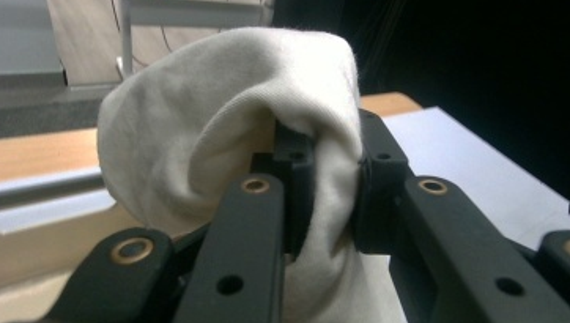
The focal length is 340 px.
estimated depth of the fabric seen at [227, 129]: 10 centimeters
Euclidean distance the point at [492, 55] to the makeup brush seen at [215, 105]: No makeup brush visible
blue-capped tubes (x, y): Blue-capped tubes not visible
